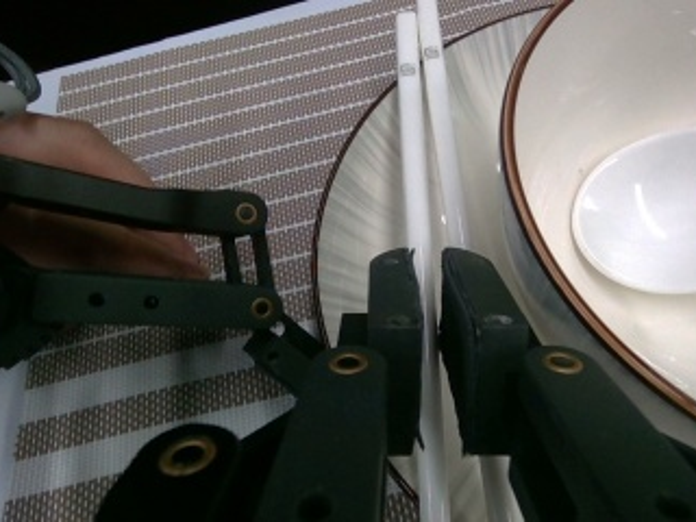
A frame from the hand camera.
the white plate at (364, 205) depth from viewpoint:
0.146 m
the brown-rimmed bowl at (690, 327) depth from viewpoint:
0.118 m
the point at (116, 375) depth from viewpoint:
0.164 m
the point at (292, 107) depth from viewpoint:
0.202 m
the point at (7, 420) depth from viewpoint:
0.166 m
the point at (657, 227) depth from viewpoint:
0.114 m
